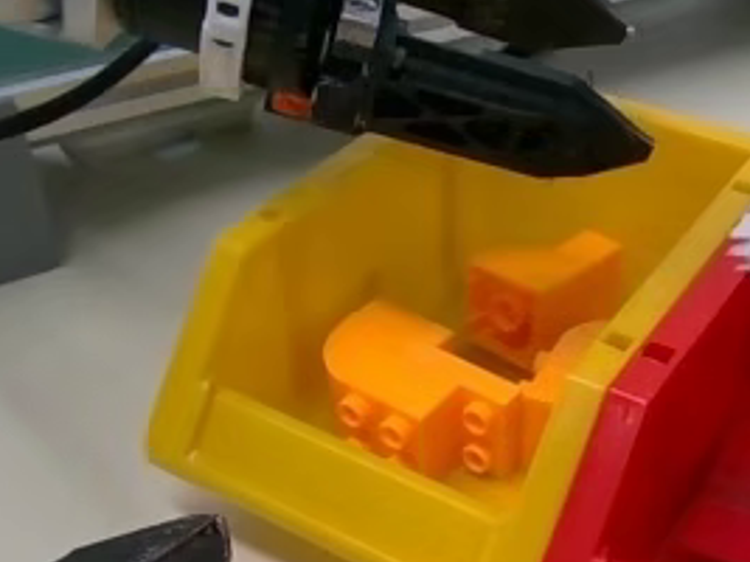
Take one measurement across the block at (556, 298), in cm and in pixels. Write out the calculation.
Actual size ≈ 5.6 cm
Opposite edges: (464, 319), (626, 283)
Size in the image = sqrt((626 - 464)^2 + (319 - 283)^2) = 166 px
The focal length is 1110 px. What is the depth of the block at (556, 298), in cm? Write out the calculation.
Depth = focal length * actual size / size in the image = 1110 * 5.6 / 166 = 37.4 cm
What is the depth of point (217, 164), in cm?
46.6
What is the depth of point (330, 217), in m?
0.32
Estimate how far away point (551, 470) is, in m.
0.25
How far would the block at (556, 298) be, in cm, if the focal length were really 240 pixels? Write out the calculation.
Depth = focal length * actual size / size in the image = 240 * 5.6 / 166 = 8.1 cm
